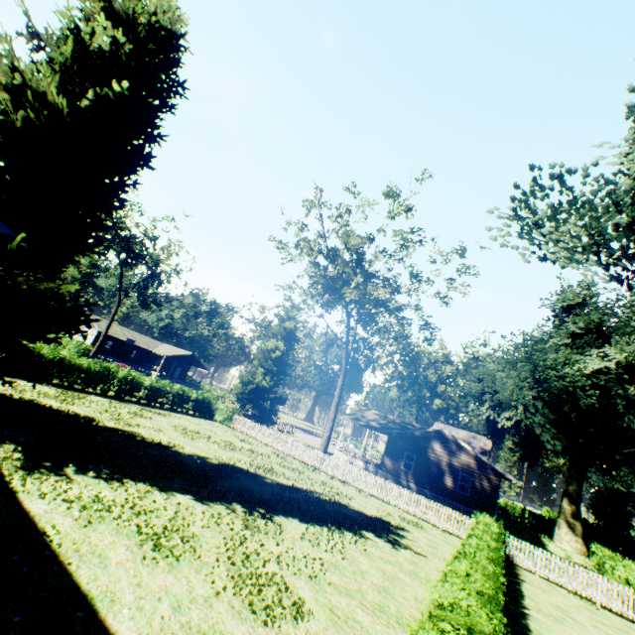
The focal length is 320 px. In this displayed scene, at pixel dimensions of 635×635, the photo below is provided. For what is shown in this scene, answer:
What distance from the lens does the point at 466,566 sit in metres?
7.42

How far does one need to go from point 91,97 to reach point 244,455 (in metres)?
19.6

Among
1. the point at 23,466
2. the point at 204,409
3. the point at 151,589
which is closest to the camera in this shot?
the point at 151,589

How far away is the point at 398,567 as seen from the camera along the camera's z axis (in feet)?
37.1

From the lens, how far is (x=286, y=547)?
9.62m

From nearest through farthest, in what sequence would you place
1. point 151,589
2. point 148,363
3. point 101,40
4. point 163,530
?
point 151,589 → point 163,530 → point 101,40 → point 148,363

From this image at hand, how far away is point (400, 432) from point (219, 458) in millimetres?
20563

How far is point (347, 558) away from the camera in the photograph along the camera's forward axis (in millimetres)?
10477

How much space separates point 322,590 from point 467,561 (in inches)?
159

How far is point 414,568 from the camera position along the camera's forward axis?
38.7 ft

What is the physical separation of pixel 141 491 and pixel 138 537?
269 centimetres

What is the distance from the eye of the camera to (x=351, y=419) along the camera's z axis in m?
35.1

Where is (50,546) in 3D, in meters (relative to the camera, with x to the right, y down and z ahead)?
(-5.06, 4.33, 6.01)

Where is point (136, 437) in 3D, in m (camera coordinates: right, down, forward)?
(-8.78, 5.80, 15.39)

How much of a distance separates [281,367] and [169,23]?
3073cm

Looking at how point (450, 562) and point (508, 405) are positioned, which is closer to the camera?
point (450, 562)

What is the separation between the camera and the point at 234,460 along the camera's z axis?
18031 mm

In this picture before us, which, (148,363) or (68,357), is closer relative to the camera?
(68,357)

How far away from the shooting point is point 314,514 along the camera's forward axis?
13.6 meters

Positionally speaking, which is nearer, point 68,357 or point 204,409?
point 68,357

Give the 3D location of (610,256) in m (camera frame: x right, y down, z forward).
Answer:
(8.64, -1.80, 9.35)

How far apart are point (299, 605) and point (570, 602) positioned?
1582 cm

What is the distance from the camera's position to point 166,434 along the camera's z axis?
18.4 m
